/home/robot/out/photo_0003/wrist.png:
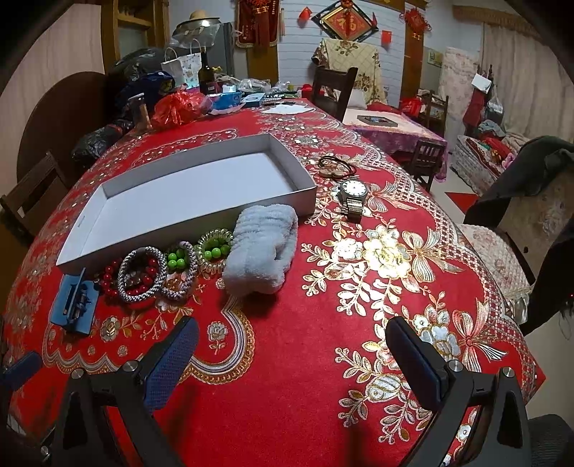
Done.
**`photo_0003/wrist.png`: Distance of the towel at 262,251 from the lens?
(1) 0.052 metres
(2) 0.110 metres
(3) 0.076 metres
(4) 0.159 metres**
4

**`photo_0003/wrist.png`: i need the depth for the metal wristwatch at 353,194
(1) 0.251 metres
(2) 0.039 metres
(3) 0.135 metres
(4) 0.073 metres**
1

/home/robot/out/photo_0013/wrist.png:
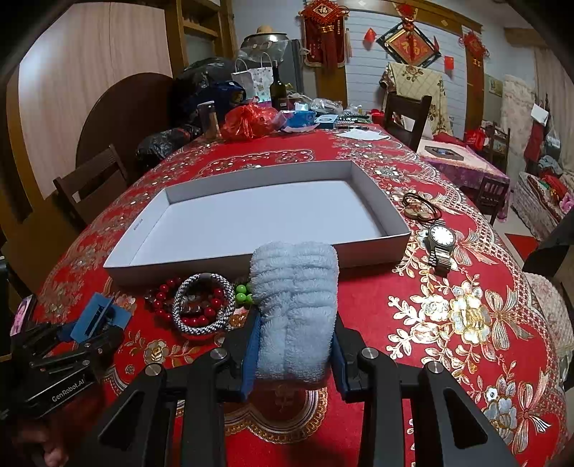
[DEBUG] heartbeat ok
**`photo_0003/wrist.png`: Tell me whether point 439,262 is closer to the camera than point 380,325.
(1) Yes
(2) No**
2

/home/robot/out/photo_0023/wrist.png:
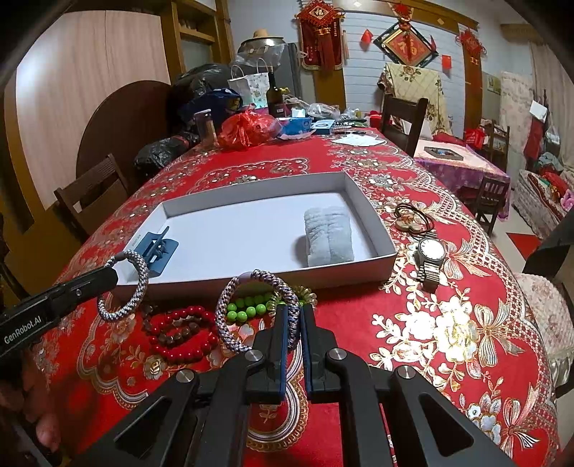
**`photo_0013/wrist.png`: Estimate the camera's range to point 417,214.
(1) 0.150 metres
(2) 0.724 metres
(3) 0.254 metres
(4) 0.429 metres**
3

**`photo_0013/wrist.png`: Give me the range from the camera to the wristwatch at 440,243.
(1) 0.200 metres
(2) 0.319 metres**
1

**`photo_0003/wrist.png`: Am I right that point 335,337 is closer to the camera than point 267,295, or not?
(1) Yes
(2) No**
1

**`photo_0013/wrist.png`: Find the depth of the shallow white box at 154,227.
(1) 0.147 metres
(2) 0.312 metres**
2

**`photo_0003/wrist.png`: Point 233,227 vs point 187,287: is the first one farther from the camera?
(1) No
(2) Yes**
2

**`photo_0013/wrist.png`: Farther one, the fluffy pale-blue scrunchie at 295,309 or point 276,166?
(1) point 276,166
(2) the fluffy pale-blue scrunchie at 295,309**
1

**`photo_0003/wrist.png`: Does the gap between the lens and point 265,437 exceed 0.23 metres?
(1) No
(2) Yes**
1

